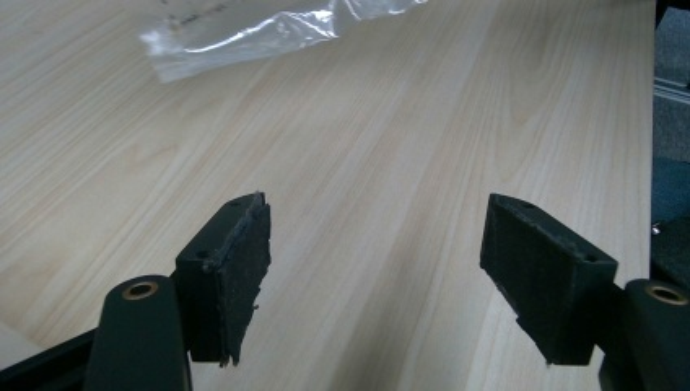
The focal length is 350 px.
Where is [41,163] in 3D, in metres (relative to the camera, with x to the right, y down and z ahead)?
(-0.167, -0.018, 0.193)

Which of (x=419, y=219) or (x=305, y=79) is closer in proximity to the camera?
(x=419, y=219)

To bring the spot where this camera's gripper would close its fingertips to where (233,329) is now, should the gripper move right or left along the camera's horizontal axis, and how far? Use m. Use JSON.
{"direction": "left", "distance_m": 0.033}

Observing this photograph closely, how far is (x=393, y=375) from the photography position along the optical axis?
136mm

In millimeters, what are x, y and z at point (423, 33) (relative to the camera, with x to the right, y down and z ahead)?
(56, -116, 251)

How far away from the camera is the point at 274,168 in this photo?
0.189 m

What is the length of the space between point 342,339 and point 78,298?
117mm

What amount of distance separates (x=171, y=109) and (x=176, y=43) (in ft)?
0.223

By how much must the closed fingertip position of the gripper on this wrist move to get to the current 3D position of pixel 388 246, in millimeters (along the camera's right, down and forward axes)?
(10, 16, 51)

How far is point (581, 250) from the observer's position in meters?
0.070

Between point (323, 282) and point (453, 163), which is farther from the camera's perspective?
point (453, 163)

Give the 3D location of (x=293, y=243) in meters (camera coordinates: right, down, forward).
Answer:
(-0.024, 0.022, 0.166)

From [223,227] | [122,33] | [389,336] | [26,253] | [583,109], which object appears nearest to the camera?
[223,227]

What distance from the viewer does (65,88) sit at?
0.738 feet

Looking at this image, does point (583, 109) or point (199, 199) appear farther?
point (583, 109)

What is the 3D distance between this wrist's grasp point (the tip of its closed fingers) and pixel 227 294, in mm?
56

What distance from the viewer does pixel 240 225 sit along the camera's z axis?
0.081m

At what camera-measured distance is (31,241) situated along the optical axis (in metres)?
0.168

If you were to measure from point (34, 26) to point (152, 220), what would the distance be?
8.37 inches

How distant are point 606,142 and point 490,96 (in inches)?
2.67

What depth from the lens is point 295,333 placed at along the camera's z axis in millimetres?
145

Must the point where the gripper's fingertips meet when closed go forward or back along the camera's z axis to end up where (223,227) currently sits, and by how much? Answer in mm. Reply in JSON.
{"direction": "back", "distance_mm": 34}

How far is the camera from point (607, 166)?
7.38 inches

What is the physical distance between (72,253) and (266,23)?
0.634ft

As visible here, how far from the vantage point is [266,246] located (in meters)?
0.102

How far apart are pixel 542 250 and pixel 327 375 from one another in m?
0.097

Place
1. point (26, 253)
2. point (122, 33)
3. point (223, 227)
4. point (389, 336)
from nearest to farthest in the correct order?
1. point (223, 227)
2. point (389, 336)
3. point (26, 253)
4. point (122, 33)
